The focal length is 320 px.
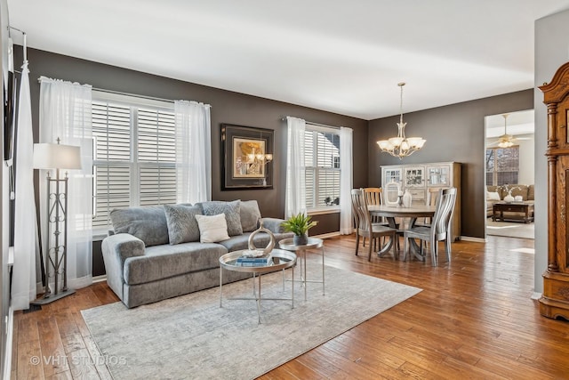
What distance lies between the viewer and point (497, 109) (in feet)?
18.4

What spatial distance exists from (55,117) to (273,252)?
2.80 m

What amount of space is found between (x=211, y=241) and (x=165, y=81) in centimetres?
235

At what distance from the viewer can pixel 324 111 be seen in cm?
658

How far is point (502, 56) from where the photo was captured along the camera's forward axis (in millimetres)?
3842

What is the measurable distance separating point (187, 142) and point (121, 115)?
87cm

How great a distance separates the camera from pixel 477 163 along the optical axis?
19.4 ft

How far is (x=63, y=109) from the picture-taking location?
3510 millimetres

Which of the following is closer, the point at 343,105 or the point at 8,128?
the point at 8,128

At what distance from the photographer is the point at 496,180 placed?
1014cm

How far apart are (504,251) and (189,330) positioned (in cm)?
506

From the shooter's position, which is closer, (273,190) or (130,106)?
(130,106)

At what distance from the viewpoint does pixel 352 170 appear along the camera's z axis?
703cm

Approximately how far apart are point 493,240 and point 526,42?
12.8 ft

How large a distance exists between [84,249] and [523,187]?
1049 cm

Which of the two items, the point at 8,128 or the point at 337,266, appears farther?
the point at 337,266

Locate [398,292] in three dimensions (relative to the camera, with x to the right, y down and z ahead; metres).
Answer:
(1.19, 1.07, 3.31)

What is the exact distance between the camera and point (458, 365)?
2.01 meters

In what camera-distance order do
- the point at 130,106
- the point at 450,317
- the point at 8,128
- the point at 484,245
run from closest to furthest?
the point at 8,128 < the point at 450,317 < the point at 130,106 < the point at 484,245

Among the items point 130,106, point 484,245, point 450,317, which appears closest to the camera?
point 450,317

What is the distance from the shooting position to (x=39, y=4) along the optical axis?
104 inches

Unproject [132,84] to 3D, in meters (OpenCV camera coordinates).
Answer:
(-1.98, -1.36, 4.11)

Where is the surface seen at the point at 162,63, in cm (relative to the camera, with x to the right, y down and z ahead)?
(-151, -156, 391)
